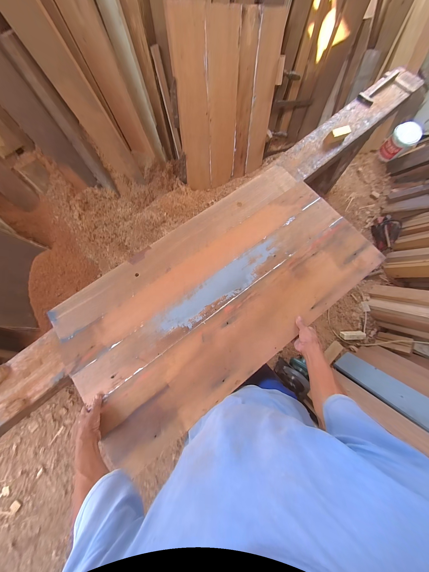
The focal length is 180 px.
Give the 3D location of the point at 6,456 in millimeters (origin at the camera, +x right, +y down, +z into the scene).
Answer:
(-1284, 1050, 1127)

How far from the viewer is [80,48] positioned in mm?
702

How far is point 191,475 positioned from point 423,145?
2287mm

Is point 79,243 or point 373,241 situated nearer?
point 79,243

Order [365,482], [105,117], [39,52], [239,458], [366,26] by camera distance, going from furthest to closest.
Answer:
1. [366,26]
2. [105,117]
3. [39,52]
4. [239,458]
5. [365,482]

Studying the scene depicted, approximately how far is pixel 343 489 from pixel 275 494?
0.071m

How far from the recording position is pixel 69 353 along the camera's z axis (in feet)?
2.089

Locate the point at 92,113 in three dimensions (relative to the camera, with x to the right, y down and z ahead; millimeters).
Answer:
(-523, -738, 781)

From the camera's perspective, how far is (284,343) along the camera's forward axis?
659mm

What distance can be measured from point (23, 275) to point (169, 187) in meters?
1.018

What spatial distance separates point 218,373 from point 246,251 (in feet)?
1.537

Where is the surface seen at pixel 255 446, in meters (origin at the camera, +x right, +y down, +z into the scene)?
(0.065, 0.255, 0.291)

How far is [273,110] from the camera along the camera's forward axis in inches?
49.37

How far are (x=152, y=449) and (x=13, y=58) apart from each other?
136.8 cm

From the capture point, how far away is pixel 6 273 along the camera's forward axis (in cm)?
100.4

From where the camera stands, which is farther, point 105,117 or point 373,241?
point 373,241

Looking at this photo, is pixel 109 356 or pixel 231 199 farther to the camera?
pixel 231 199

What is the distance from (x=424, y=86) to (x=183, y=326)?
220.5 cm

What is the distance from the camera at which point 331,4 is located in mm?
924

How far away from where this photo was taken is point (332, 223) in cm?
77.4

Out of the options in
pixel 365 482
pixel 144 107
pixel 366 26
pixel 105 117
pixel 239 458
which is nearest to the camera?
pixel 365 482

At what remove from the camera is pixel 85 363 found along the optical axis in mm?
627

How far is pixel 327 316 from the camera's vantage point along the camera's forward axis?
1345 mm
